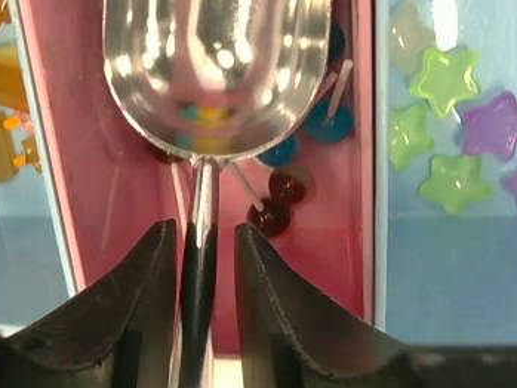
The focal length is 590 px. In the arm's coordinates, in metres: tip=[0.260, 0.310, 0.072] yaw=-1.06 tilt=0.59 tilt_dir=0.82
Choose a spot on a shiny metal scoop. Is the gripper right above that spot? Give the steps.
Shiny metal scoop: at (218, 14)
Spot straight below the gripper: (203, 233)
Gap right in the image ≈ 0.003 m
Gap up in the image ≈ 0.054 m
Image right, in the arm's axes = (cos(yaw), sin(yaw)) = (cos(-1.06), sin(-1.06)) = (0.489, -0.872)
Image up, in the arm's axes = (-sin(yaw), cos(yaw)) = (0.872, 0.489)
Move = gap right * image right + gap up * image up = 0.003 * (0.489, -0.872) + 0.054 * (0.872, 0.489) = (0.049, 0.024) m
Goal = tip + move = (0.260, 0.310) + (0.049, 0.024) = (0.309, 0.334) m
Distance to move = sqrt(0.049^2 + 0.024^2) = 0.055 m
Lined up (within 0.02 m)? 0.055 >= 0.02, so no
